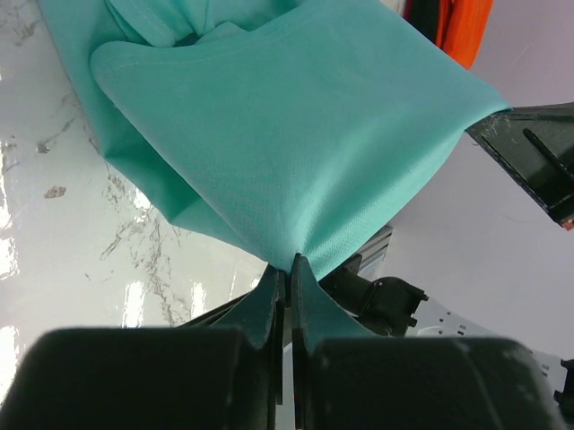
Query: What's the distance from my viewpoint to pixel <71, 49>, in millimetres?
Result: approximately 168 mm
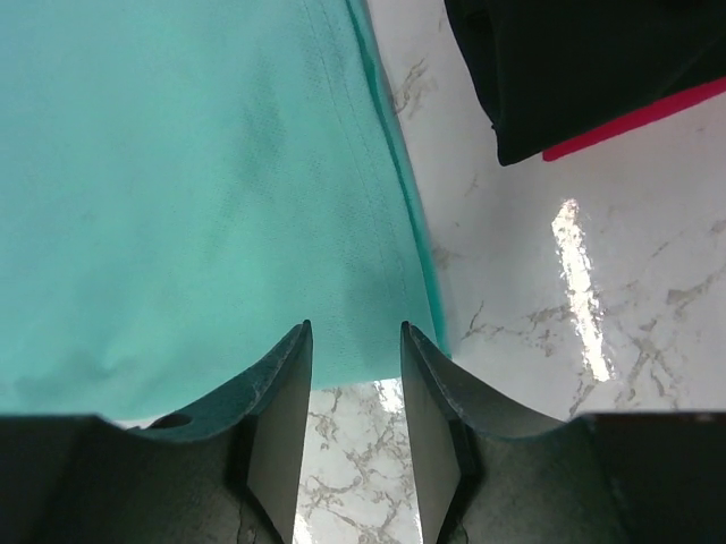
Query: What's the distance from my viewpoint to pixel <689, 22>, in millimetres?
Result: approximately 83 mm
